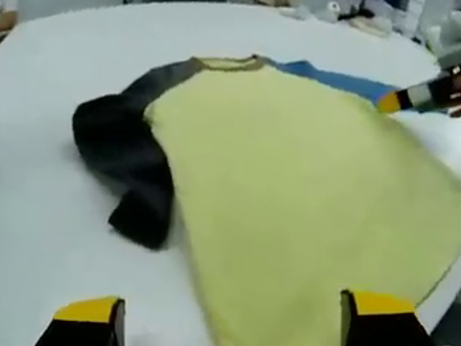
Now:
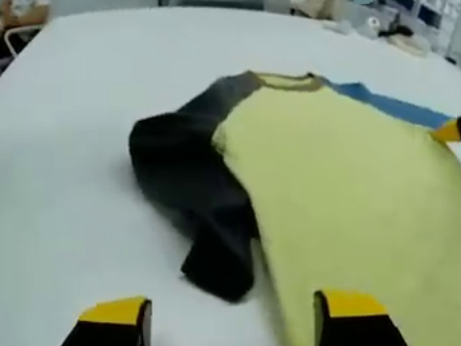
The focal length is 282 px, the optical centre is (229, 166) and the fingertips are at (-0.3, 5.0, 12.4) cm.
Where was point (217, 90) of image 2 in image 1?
[155, 74]
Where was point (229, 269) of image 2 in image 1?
[151, 225]
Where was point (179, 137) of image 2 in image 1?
[114, 115]
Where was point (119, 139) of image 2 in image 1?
[68, 124]
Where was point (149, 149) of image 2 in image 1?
[89, 127]
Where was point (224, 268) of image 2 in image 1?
[145, 220]
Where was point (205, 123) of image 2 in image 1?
[138, 102]
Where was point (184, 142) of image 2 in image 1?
[119, 119]
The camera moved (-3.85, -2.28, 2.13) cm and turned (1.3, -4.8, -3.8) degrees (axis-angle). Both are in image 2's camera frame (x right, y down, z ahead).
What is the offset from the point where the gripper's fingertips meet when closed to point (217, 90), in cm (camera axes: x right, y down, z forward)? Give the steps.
Match in image 1: (155, 74)
Lens distortion: too large to triangulate
Depth ≈ 31.0 cm
Right of the camera = (x - centre x) · depth / focal length = (217 - 229) · 31.0 / 282 = -1.3 cm
Down from the camera = (y - centre y) · depth / focal length = (90 - 166) · 31.0 / 282 = -8.4 cm
Offset = (right, down, depth) - fingertips = (-1.3, -8.4, 31.0) - (-0.3, 5.0, 12.4) = (-1.0, -13.4, 18.6) cm
Would the fingertips close on that exact spot? no
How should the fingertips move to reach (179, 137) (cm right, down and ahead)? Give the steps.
Match in image 1: (114, 115)
Lens distortion: too large to triangulate
Depth ≈ 22.1 cm
Right of the camera = (x - centre x) · depth / focal length = (179 - 229) · 22.1 / 282 = -3.9 cm
Down from the camera = (y - centre y) · depth / focal length = (137 - 166) · 22.1 / 282 = -2.3 cm
Offset = (right, down, depth) - fingertips = (-3.9, -2.3, 22.1) - (-0.3, 5.0, 12.4) = (-3.6, -7.3, 9.7) cm
Would the fingertips close on that exact spot? no
